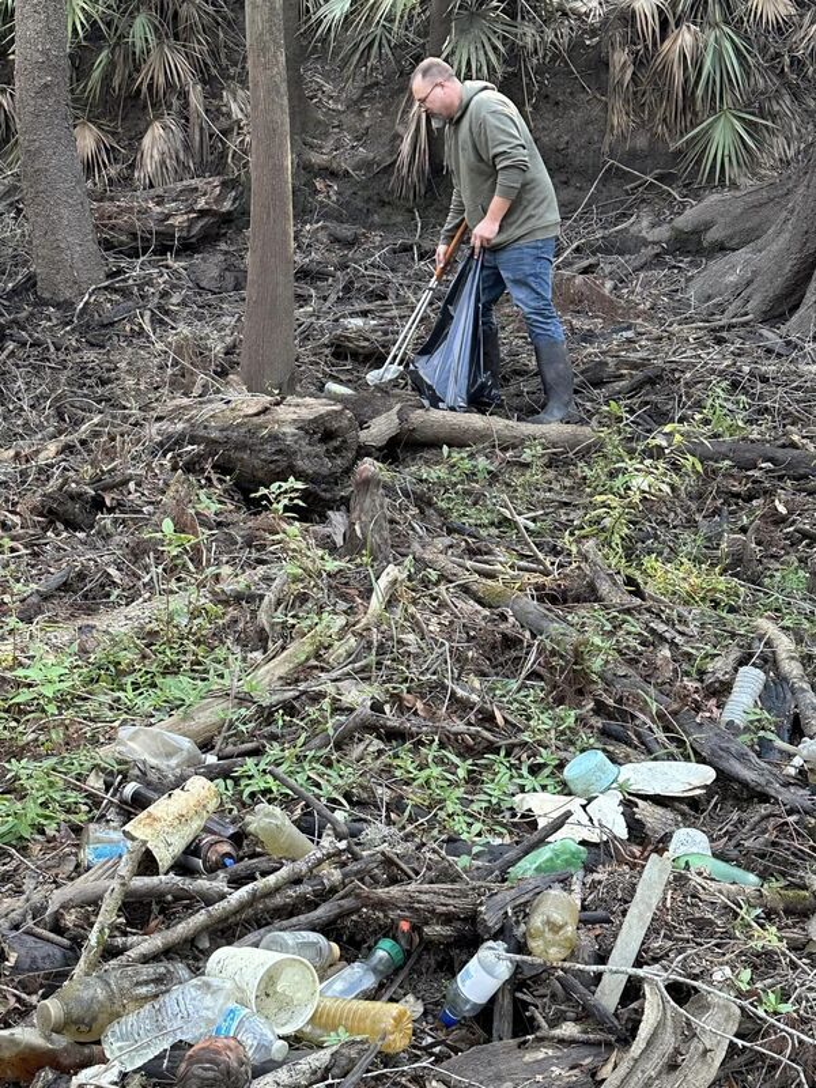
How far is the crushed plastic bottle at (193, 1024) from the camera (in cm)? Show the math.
Edges: (104, 1052), (284, 1042)
Actual size ≈ 38.5 cm
Apparent size = √((284 − 104)² + (1052 − 1042)²) = 180 px
Focal length ≈ 1210 px
Distance from the camera = focal length × actual size / apparent size = 1210 × 38.5 / 180 = 258.8 cm
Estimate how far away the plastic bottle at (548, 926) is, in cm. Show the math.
Edges: (552, 888), (552, 964)
Actual size ≈ 18.2 cm
Apparent size = 964 − 888 = 76 px
Distance from the camera = focal length × actual size / apparent size = 1210 × 18.2 / 76 = 289.8 cm
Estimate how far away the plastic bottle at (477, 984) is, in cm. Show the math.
Edges: (507, 947), (443, 1024)
Actual size ≈ 23.3 cm
Apparent size = √((507 − 443)² + (1024 − 947)²) = 100 px
Distance from the camera = focal length × actual size / apparent size = 1210 × 23.3 / 100 = 281.9 cm
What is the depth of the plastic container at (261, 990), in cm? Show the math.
Edges: (216, 950), (307, 1025)
Actual size ≈ 26.0 cm
Apparent size = √((307 − 216)² + (1025 − 950)²) = 118 px
Distance from the camera = focal length × actual size / apparent size = 1210 × 26.0 / 118 = 266.6 cm
